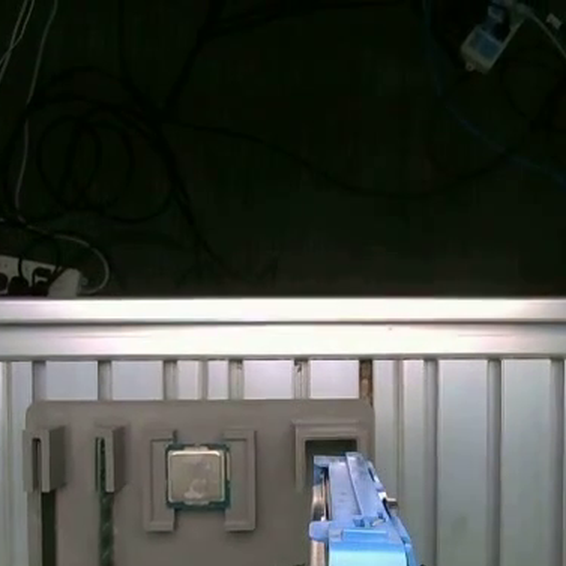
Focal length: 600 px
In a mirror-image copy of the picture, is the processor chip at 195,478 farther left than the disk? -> no
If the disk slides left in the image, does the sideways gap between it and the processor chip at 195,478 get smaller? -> yes
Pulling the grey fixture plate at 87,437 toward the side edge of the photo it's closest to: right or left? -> left
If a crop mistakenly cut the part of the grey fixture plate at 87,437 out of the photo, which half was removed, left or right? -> left
